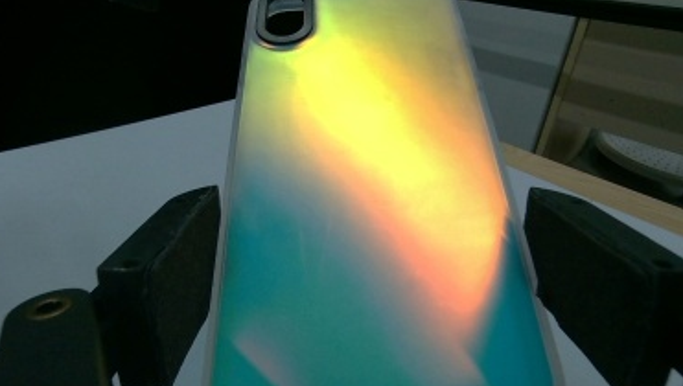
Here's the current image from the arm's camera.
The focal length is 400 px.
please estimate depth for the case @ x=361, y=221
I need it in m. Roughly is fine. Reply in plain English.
Looks like 0.09 m.
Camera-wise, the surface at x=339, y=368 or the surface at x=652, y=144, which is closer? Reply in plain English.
the surface at x=339, y=368
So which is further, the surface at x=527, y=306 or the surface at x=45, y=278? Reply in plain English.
I think the surface at x=45, y=278.
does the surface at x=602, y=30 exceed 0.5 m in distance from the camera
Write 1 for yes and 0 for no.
1
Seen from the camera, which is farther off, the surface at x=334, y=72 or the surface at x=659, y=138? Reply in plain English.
That would be the surface at x=659, y=138.
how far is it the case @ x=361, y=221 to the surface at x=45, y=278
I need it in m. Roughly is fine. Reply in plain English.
That's roughly 0.25 m.
